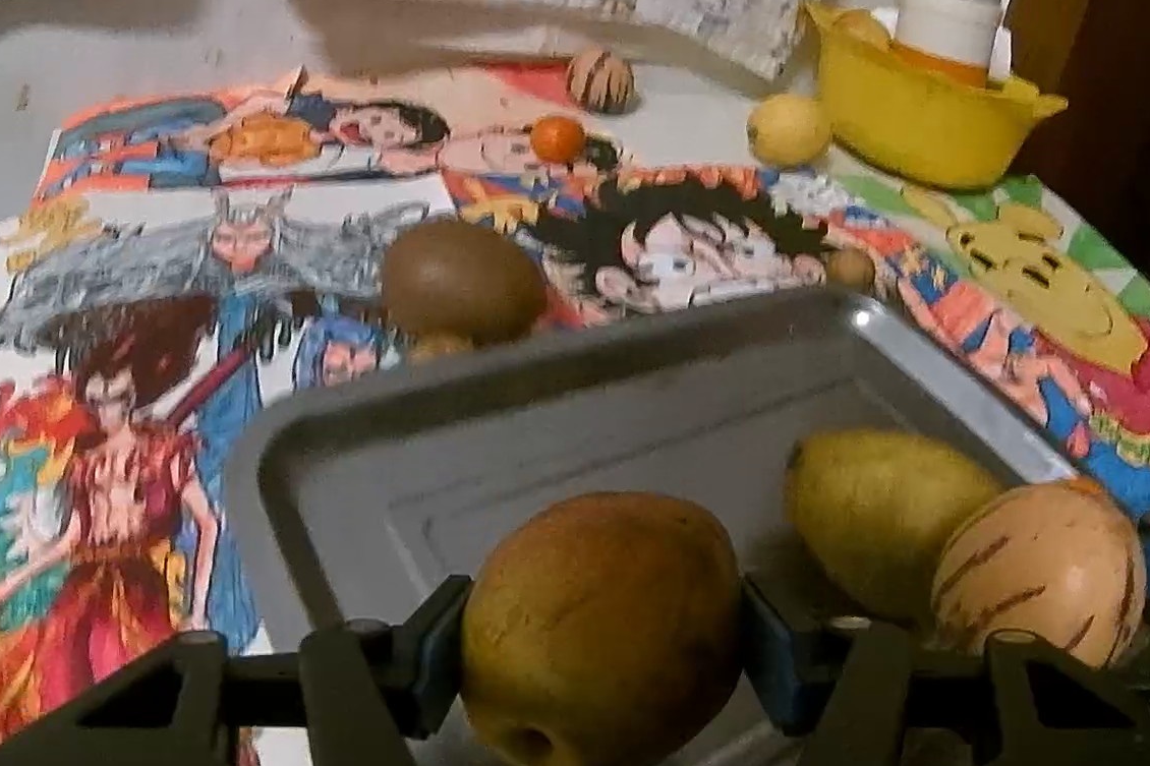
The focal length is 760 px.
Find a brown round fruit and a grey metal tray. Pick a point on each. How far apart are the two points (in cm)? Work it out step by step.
Brown round fruit: pixel (600, 619), depth ≈ 11.5 cm
Grey metal tray: pixel (386, 485), depth ≈ 22.7 cm
Gap in the image plane ≈ 6.9 cm
Depth gap = 22.7 - 11.5 = 11.2 cm
Total distance = √(gap in the image plane² + depth gap²) = √(6.9² + 11.2²) = 13.2 cm
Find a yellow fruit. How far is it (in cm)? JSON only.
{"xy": [788, 132], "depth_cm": 48.1}
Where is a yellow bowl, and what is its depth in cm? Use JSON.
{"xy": [929, 127], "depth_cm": 49.0}
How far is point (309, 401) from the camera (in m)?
0.225
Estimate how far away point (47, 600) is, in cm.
17.7
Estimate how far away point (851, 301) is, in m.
0.353
